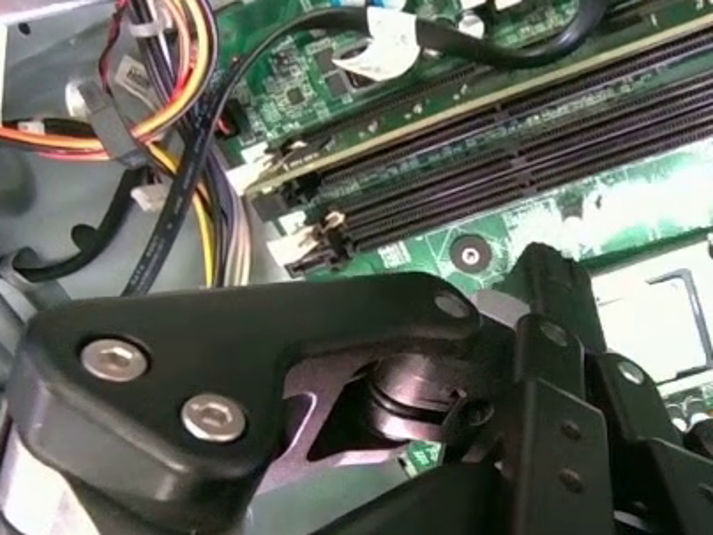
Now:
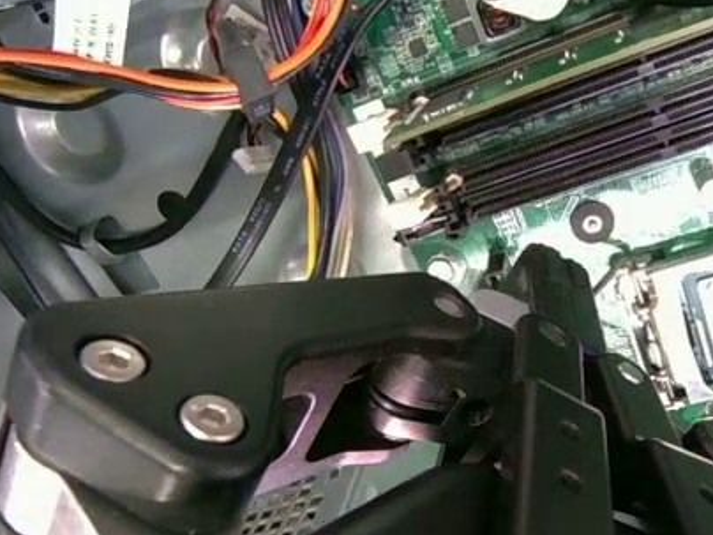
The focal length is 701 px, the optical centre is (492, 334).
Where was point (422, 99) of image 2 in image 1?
[299, 144]
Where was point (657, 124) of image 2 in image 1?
[517, 166]
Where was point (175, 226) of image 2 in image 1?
[88, 257]
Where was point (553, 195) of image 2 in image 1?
[429, 229]
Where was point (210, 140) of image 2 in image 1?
[115, 177]
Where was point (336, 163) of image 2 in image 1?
[225, 201]
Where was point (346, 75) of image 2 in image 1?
[227, 122]
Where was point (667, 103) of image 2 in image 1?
[525, 147]
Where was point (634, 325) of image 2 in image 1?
hidden
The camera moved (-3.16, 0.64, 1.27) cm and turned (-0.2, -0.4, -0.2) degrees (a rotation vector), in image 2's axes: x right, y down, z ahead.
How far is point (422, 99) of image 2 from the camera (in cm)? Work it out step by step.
Same point in image 1: (299, 144)
Lens distortion: small
With the camera's turn undone = (299, 144) rotated by (0.2, 0.4, 0.2) degrees = (305, 141)
Disparity in x = 305 - 422 = -117 px
Pixels from centre = 305 - 492 = -187 px
Depth = (focal length × move right - pixels from centre × move ahead) / disparity = (701 × (-3.16) - (-187) × 1.27) / (-117) = (-2215.16 - (-237.49)) / (-117) = -1977.67 / (-117) = 16.9 cm
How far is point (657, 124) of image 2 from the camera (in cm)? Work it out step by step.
Same point in image 1: (517, 166)
Lens distortion: small
With the camera's turn undone = (517, 166) rotated by (0.2, 0.4, 0.2) degrees = (523, 163)
Disparity in x = 523 - 657 = -134 px
Pixels from centre = 523 - 492 = 31 px
Depth = (focal length × move right - pixels from centre × move ahead) / disparity = (701 × (-3.16) - 31 × 1.27) / (-134) = (-2215.16 - 39.37) / (-134) = -2254.53 / (-134) = 16.8 cm
